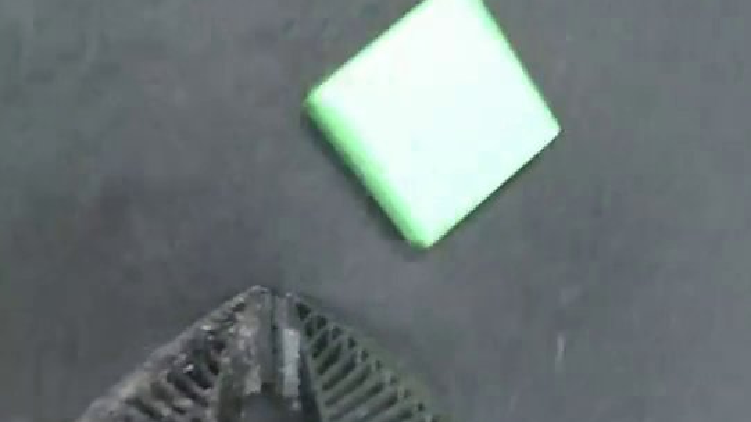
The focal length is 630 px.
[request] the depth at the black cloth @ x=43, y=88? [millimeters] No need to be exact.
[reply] It's 111mm away.
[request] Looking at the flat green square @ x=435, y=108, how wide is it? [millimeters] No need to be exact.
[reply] Probably around 41mm.
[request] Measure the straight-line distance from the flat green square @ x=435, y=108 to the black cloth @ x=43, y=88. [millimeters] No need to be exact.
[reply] Straight line: 72mm.
